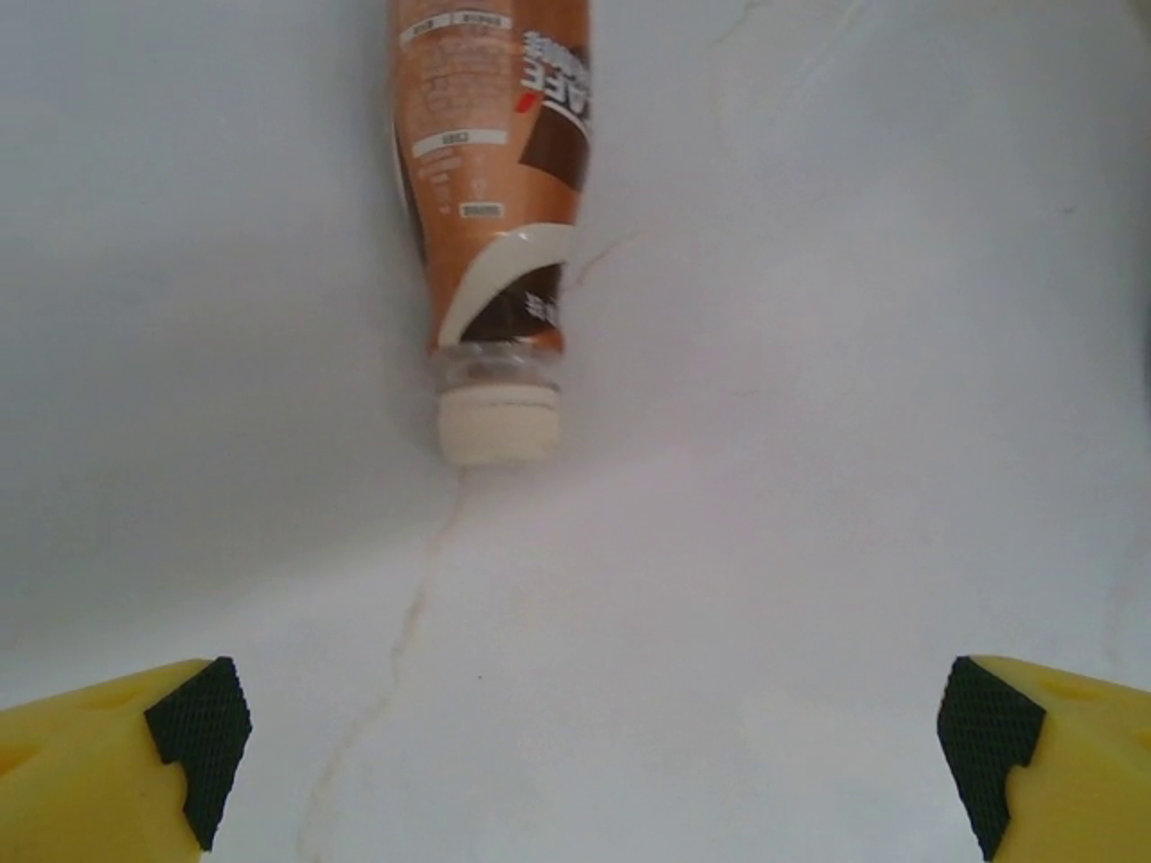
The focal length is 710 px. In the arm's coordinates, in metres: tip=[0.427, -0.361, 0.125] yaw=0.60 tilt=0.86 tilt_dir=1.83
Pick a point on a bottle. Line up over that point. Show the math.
Bottle: at (490, 72)
Going straight down, the gripper lands at: (448, 690)
Offset right in the image ≈ -0.009 m, after correcting for the viewing angle (in raw pixels, the point is right of the landing spot)
Offset up in the image ≈ 0.147 m
Image right, in the arm's axes = (cos(yaw), sin(yaw)) = (cos(0.60), sin(0.60)) = (0.825, 0.565)
Image up, in the arm's axes = (-sin(yaw), cos(yaw)) = (-0.565, 0.825)
Move = offset right × image right + offset up × image up = -0.009 × (0.825, 0.565) + 0.147 × (-0.565, 0.825) = (-0.090, 0.116) m
Target = tip + move = (0.427, -0.361) + (-0.090, 0.116) = (0.337, -0.245) m
Length of the move = √((-0.090)² + 0.116²) = 0.147 m
Already lined up (within 0.02 m)? 0.147 ≥ 0.02, so no
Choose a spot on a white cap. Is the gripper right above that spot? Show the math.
White cap: at (493, 423)
Going straight down, the gripper lands at: (448, 690)
Offset right in the image ≈ 0.002 m
Offset up in the image ≈ 0.064 m
Image right, in the arm's axes = (cos(yaw), sin(yaw)) = (cos(0.60), sin(0.60)) = (0.825, 0.565)
Image up, in the arm's axes = (-sin(yaw), cos(yaw)) = (-0.565, 0.825)
Move = offset right × image right + offset up × image up = 0.002 × (0.825, 0.565) + 0.064 × (-0.565, 0.825) = (-0.035, 0.054) m
Target = tip + move = (0.427, -0.361) + (-0.035, 0.054) = (0.392, -0.307) m
Length of the move = √((-0.035)² + 0.054²) = 0.064 m
Lined up (within 0.02 m)? 0.064 ≥ 0.02, so no
